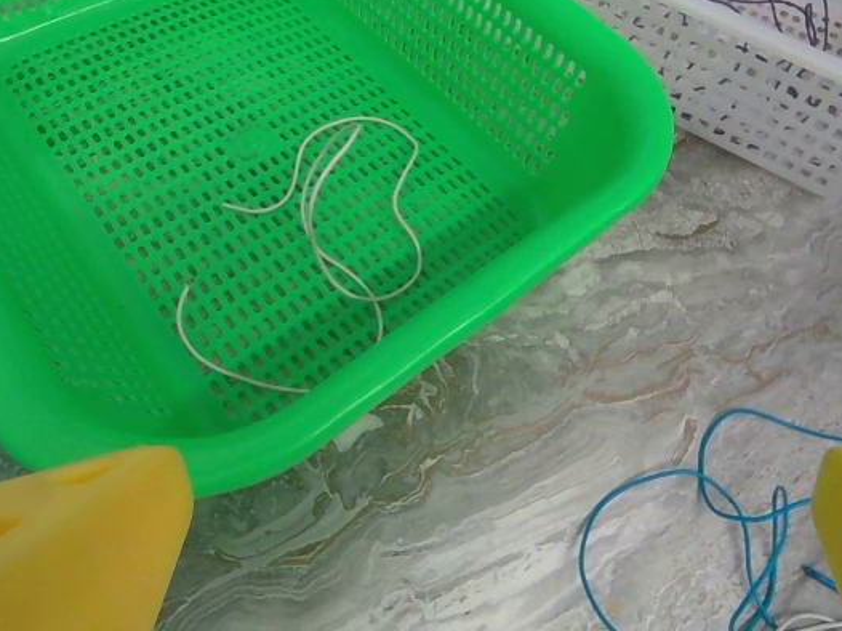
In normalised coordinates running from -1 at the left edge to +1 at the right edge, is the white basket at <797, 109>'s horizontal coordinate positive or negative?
positive
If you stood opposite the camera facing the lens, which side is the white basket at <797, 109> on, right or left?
left
